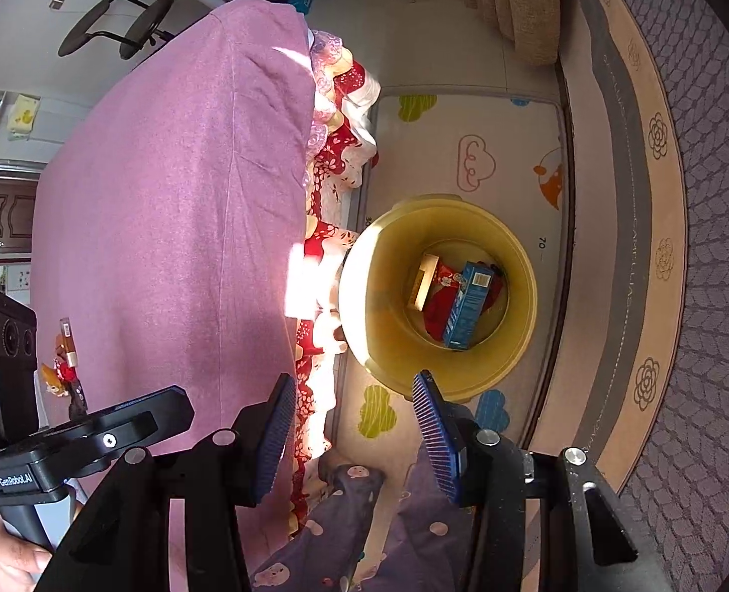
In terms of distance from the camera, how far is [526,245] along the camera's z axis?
584 mm

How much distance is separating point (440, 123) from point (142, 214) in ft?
2.121

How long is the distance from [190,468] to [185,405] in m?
0.048

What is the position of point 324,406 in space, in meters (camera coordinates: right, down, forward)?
(-0.083, 0.230, 0.607)

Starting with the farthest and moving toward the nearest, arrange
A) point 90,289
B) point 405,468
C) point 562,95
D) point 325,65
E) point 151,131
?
point 405,468
point 562,95
point 325,65
point 90,289
point 151,131

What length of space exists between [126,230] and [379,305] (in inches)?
16.37

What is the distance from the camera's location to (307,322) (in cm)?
51.4

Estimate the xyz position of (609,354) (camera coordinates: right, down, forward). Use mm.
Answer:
(243, 55, 229)

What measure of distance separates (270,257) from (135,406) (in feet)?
0.990

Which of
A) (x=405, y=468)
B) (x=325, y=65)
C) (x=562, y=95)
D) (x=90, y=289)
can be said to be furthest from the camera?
(x=405, y=468)

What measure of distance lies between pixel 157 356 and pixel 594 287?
584 millimetres

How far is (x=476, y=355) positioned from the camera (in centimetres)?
53.8

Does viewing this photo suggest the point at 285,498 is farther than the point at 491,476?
Yes

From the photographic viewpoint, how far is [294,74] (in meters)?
0.308

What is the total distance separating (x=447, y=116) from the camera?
626 mm

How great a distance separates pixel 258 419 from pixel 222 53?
14.96 inches

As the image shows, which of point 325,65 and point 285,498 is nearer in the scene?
point 325,65

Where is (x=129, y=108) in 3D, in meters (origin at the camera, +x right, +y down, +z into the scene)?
(-0.362, -0.299, 0.308)

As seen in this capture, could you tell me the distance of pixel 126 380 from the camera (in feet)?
1.014

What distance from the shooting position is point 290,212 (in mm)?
394

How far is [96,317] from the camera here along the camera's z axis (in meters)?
0.342

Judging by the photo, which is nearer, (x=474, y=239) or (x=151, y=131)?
(x=151, y=131)

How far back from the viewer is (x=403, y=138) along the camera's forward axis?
670mm
